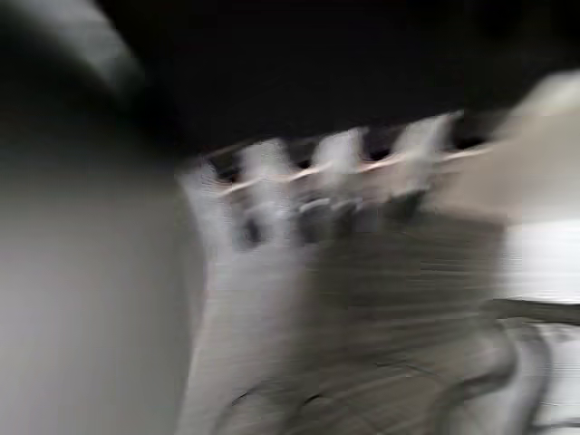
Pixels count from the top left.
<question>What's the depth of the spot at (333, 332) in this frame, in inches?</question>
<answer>Approx. 4 inches.</answer>
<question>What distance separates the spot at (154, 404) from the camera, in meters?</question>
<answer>Approx. 0.08 meters.</answer>
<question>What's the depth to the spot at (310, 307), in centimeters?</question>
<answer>Approx. 8 centimeters.</answer>
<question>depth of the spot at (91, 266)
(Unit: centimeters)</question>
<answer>Approx. 7 centimeters.</answer>
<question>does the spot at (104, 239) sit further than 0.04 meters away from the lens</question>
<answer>Yes.</answer>
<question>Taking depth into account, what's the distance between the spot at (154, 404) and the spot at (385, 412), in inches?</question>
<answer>Approx. 2 inches.</answer>
